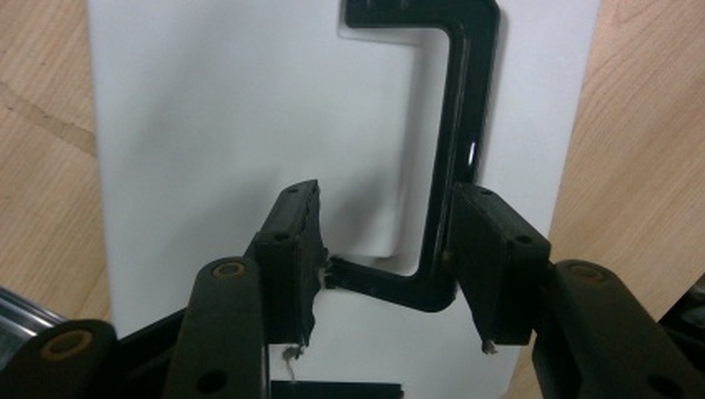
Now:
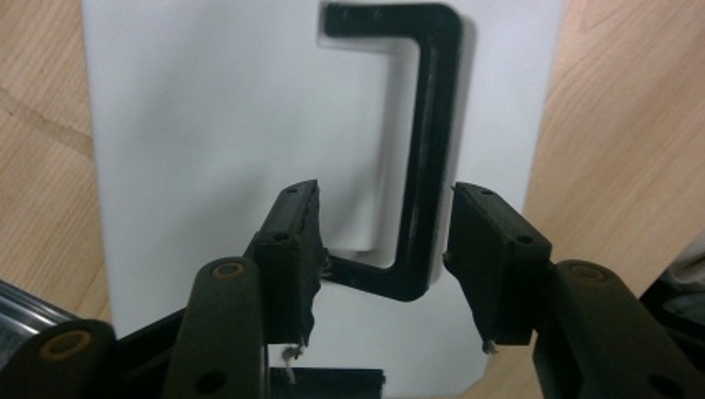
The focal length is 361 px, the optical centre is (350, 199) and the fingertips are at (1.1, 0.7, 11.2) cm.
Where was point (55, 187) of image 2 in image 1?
[56, 186]
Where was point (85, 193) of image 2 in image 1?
[87, 194]
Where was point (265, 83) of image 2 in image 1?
[278, 79]
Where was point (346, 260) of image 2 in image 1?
[365, 267]
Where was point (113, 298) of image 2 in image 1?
[115, 301]
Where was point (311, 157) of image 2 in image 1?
[326, 159]
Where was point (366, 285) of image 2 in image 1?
[386, 293]
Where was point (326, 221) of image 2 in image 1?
[338, 224]
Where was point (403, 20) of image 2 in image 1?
[432, 9]
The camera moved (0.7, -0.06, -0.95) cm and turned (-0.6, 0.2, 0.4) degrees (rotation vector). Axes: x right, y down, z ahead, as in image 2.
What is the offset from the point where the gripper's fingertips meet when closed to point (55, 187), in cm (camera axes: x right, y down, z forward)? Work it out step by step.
Match in image 1: (56, 186)
Lens distortion: small
With the camera's turn undone = (56, 186) rotated by (0.6, -0.2, -0.4) degrees = (54, 184)
Parallax in y = 184 − 187 = -3 px, too small to triangulate
Depth by eye ≈ 16.3 cm
Right of the camera ≈ -13.5 cm
Down from the camera ≈ -0.5 cm
From the fingertips = (right, down, depth) − fingertips = (-13.5, -0.5, 16.3) − (1.1, 0.7, 11.2) = (-14.6, -1.2, 5.1) cm
Between the fingers? no
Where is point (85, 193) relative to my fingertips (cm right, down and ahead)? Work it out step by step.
Match in image 1: (87, 194)
Lens distortion: small
With the camera's turn undone = (87, 194) rotated by (0.6, -0.2, -0.4) degrees = (85, 192)
Parallax in y = 192 − 193 = -1 px, too small to triangulate
Depth by eye ≈ 16.5 cm
Right of the camera ≈ -12.3 cm
Down from the camera ≈ -0.2 cm
From the fingertips = (right, down, depth) − fingertips = (-12.3, -0.2, 16.5) − (1.1, 0.7, 11.2) = (-13.4, -0.9, 5.3) cm
Between the fingers? no
